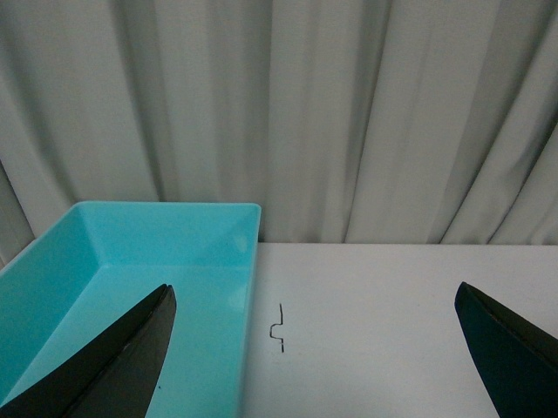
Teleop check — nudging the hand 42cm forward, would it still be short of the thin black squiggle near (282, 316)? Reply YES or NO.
NO.
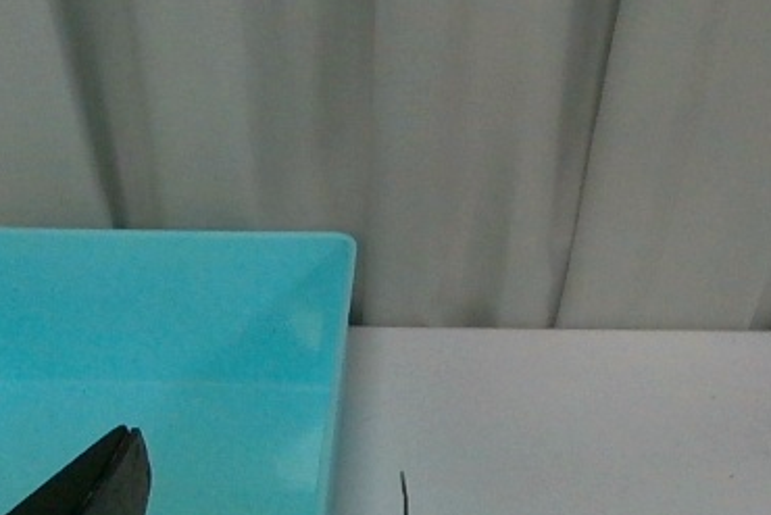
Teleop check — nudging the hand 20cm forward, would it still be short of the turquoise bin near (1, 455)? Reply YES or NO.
YES.
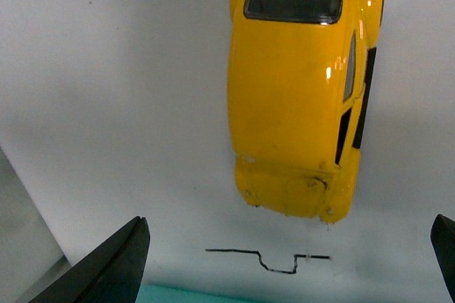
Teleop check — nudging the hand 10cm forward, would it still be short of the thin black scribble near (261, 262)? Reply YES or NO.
NO.
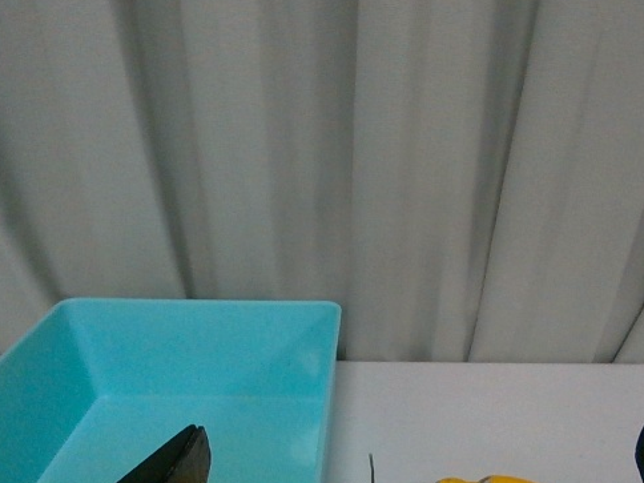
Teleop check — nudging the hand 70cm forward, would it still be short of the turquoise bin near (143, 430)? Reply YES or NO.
NO.
